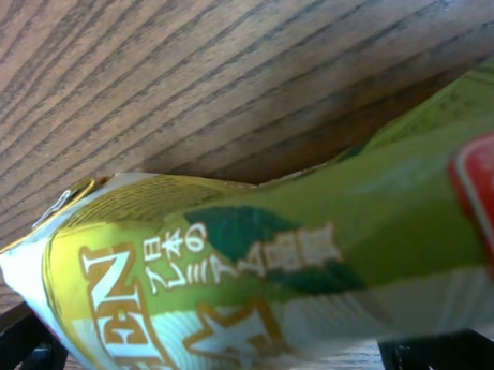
With respect to the gripper tips, the lateral displacement of the packet is 8 millimetres to the left.
The z-distance from the camera to the packet is 61 millimetres.
For the jaws to point directly at the packet, the camera frame direction is up.
